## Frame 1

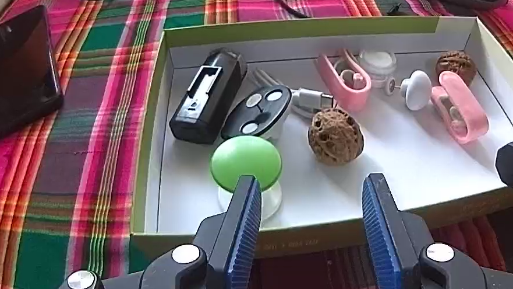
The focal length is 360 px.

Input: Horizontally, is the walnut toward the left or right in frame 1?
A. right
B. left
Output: A
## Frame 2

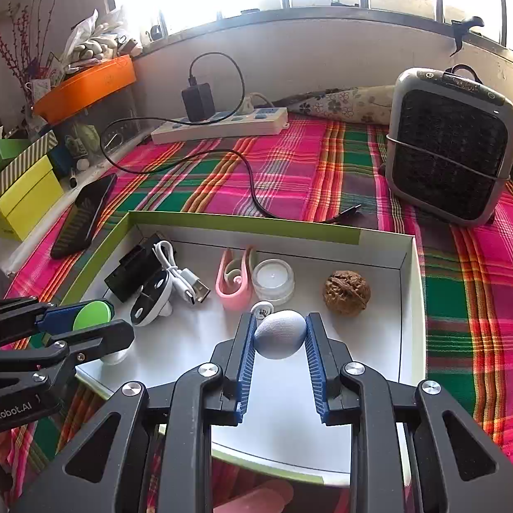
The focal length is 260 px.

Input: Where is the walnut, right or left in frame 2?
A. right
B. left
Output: A
